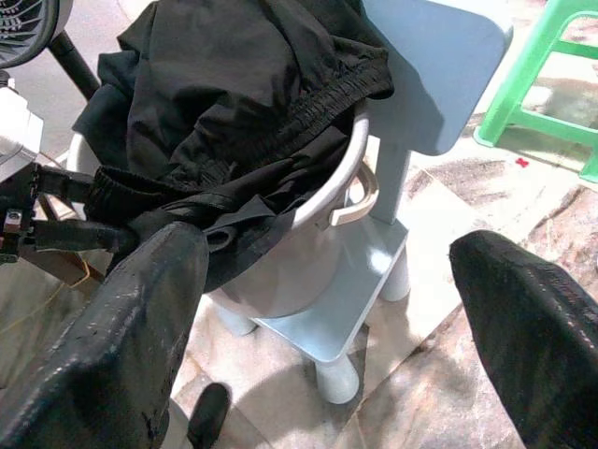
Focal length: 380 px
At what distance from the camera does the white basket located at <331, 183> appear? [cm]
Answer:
32.7 cm
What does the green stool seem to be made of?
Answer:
The green stool seems to be made of plastic.
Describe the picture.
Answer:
Dark clothes are piled in a white tub on a pale blue chair, with a green stool nearby and two dark gripper fingers in the foreground.
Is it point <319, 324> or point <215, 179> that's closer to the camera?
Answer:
Point <215, 179>
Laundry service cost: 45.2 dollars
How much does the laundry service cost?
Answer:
The laundry service costs 45.2 dollars.
